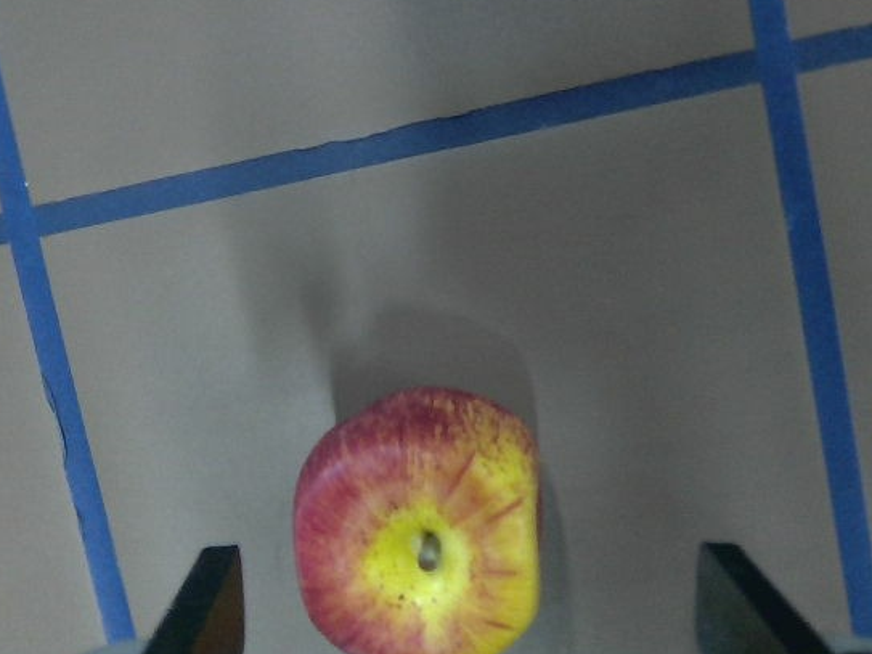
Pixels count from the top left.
Measured from the fingertips in the gripper frame, the apple at <416, 502> lies 0.5 in left, 0.1 in up and 1.0 in forward.
